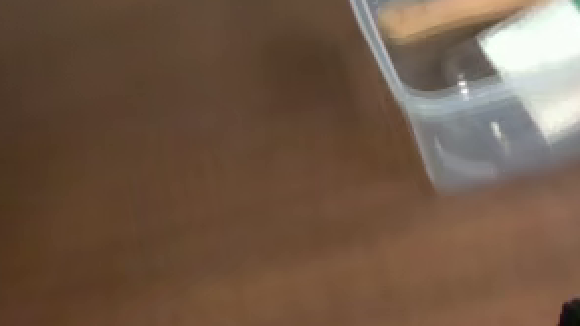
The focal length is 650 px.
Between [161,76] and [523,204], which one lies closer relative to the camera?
[523,204]

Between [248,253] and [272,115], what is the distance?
0.101 metres

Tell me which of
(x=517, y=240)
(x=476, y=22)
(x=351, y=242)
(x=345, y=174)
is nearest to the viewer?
(x=517, y=240)

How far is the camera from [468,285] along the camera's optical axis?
344mm

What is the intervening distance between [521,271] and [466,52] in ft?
0.501

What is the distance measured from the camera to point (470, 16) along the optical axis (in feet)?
1.357

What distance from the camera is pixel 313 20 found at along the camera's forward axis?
477 millimetres

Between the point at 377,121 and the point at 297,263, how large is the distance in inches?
4.16

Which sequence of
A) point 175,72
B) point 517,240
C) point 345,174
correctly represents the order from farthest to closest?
point 175,72 → point 345,174 → point 517,240

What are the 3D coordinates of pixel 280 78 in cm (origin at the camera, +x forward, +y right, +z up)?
(45.4, -0.7, 6.1)

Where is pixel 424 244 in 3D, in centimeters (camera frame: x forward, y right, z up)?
(36.1, 7.3, -4.4)

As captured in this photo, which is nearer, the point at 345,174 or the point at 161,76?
the point at 345,174

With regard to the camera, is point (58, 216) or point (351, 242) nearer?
point (351, 242)

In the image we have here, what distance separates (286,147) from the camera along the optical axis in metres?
0.421

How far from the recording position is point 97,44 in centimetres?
53.0

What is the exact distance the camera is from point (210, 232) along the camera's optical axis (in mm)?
400

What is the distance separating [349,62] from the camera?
0.446 meters

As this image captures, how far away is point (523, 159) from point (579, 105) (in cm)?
4.3

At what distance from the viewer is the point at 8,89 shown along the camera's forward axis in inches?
20.81

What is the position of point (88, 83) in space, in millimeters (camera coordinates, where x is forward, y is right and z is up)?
(507, -163, 64)

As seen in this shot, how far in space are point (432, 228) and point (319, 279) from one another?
69 mm

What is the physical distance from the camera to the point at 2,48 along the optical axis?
0.563 metres

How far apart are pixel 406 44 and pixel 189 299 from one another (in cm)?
22.1
